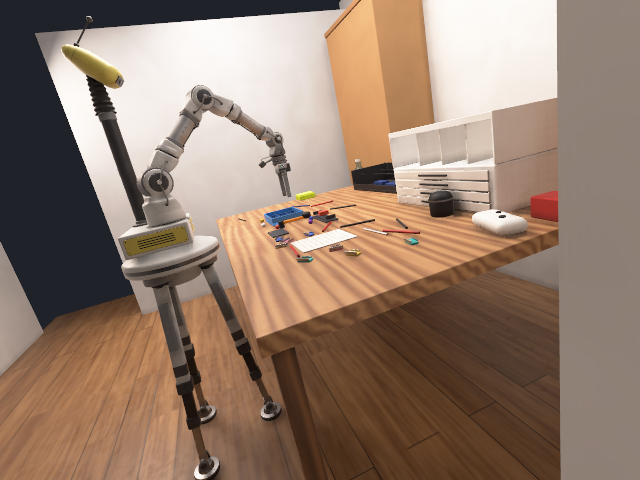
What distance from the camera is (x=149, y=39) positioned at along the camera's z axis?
259.1cm

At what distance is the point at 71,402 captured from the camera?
1.877 meters

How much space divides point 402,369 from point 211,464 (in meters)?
0.915

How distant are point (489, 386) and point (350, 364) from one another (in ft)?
2.119

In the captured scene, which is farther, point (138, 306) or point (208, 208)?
point (138, 306)

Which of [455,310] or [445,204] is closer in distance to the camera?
[445,204]

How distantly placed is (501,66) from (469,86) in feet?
0.846

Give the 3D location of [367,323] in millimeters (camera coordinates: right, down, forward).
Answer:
(299, 526, 2051)

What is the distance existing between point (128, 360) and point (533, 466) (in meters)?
2.303

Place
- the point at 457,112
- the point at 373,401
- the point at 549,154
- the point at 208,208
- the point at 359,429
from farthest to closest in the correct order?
the point at 208,208, the point at 457,112, the point at 373,401, the point at 359,429, the point at 549,154

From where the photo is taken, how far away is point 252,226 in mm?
1890

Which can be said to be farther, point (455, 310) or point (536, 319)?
point (455, 310)

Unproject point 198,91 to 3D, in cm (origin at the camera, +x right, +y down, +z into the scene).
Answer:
(-44.1, -53.9, 118.1)

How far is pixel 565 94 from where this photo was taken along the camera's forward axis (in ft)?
0.219

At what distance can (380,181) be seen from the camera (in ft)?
7.675

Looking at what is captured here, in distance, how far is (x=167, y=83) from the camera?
105.78 inches

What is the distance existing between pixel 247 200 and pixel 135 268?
2.069m

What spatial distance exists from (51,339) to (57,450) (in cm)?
170.5

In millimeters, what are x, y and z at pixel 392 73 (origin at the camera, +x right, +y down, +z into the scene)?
(527, -1210, 2365)

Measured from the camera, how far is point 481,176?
1.129 metres

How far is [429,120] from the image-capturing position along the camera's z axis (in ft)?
8.332

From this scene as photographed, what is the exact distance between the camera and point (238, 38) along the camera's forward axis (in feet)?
9.196

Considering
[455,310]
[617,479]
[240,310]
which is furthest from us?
[240,310]
